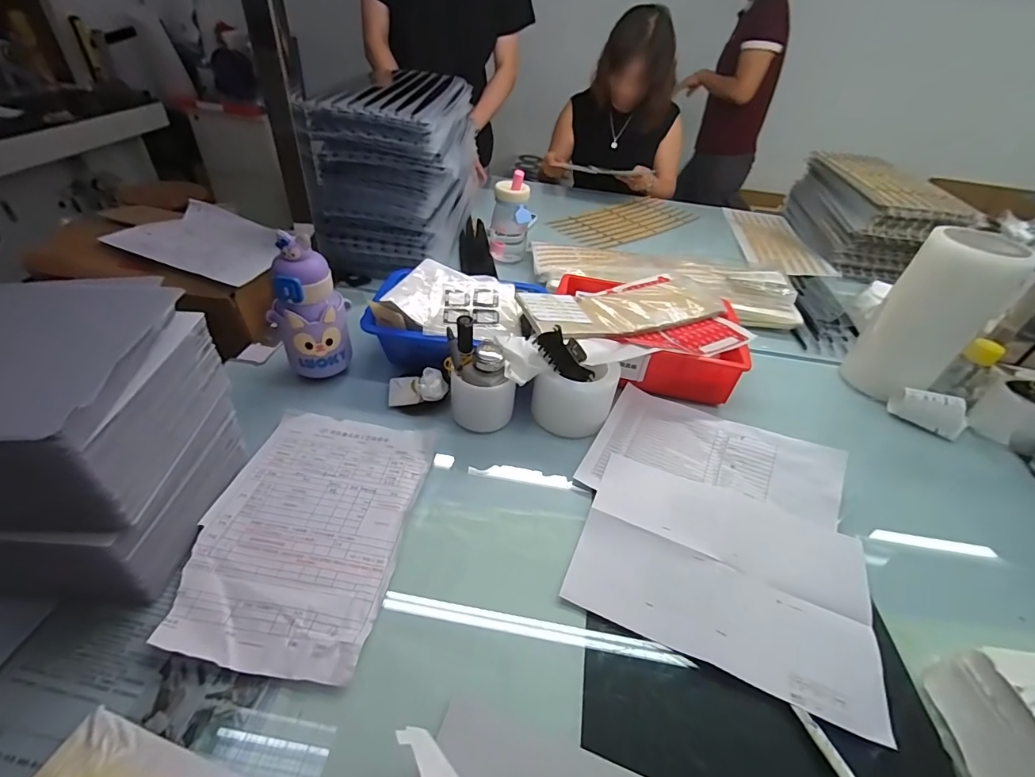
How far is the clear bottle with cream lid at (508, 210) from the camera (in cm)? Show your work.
Edges: (519, 169), (505, 263)
Real span: about 20.6 cm
Span in the image = sqrt((519 - 505)^2 + (263 - 169)^2) = 95 px
Focal length: about 450 px
Distance = focal length * real span / span in the image = 450 * 20.6 / 95 = 97.6 cm
